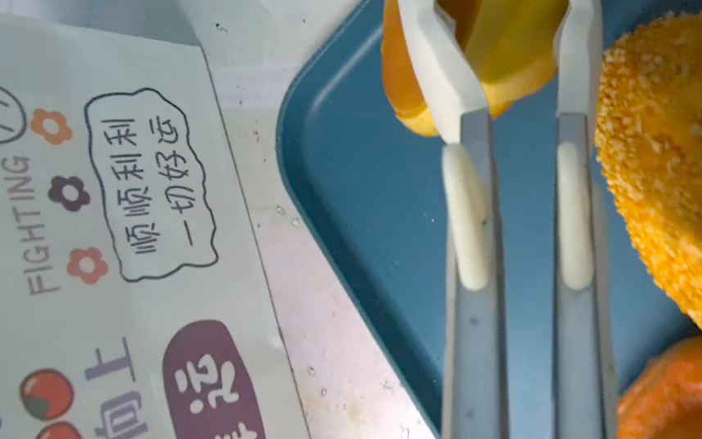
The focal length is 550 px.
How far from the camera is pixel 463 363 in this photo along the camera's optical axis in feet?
0.27

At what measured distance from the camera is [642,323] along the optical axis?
178mm

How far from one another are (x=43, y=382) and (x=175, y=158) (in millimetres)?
93

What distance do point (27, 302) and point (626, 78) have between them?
0.650ft

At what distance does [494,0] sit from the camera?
0.12 metres

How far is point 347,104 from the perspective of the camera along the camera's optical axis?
0.797 ft

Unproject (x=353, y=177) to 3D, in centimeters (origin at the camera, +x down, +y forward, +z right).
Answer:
(-1.6, 24.5, 0.3)

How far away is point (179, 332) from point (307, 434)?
0.07m

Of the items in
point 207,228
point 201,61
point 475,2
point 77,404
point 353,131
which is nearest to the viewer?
point 475,2

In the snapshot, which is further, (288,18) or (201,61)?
(201,61)

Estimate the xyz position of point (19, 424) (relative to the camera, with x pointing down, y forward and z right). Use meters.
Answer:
(0.057, 0.205, -0.093)

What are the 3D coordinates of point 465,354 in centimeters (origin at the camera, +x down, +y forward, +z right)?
(1.9, 8.1, 1.7)

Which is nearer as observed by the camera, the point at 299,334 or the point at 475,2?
the point at 475,2

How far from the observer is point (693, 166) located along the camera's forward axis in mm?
122

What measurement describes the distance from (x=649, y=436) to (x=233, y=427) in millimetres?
169

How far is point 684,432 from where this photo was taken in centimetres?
14.5

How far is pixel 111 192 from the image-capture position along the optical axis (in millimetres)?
246

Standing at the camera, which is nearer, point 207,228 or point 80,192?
point 80,192

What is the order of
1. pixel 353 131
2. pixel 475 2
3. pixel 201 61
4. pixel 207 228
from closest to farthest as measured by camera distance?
pixel 475 2, pixel 353 131, pixel 207 228, pixel 201 61

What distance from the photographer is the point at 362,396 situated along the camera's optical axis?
25.8 cm

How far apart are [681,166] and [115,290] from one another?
201 mm

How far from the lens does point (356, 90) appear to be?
9.44 inches
